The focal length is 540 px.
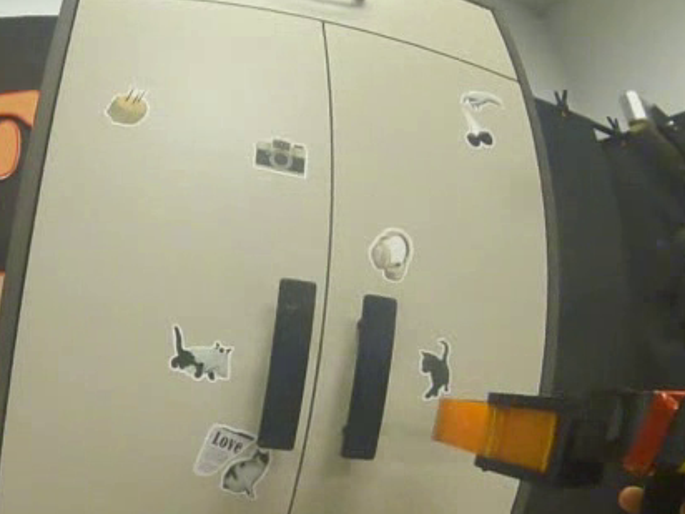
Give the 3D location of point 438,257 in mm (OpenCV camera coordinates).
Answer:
(95, -3, 519)

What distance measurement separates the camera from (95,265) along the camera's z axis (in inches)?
15.59

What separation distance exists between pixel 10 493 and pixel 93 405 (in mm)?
117

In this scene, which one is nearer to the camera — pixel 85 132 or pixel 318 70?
pixel 85 132

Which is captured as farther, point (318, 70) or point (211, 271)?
point (318, 70)

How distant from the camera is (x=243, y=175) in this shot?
46.4cm

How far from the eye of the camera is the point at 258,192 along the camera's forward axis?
46.5 centimetres

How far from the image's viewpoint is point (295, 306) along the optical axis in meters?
0.414

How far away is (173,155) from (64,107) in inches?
4.46

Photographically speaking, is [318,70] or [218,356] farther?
[318,70]

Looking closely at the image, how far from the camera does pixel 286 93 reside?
19.86 inches

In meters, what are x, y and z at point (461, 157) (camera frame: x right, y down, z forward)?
(0.137, -0.121, 0.565)

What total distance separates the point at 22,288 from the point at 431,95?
0.477 m

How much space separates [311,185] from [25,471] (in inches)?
14.97

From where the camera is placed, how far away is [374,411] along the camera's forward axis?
42.7cm

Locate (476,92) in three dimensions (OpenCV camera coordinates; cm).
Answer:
(18.0, -21.8, 60.3)

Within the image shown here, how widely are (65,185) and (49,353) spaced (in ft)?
0.539

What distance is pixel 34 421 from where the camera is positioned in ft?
1.155

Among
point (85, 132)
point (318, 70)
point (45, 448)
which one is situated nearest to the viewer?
point (45, 448)

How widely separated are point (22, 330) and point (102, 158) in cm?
18.3

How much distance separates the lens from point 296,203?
47.6 centimetres

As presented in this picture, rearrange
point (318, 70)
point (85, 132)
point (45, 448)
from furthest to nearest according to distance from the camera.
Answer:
1. point (318, 70)
2. point (85, 132)
3. point (45, 448)

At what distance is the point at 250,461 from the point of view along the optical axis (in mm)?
416
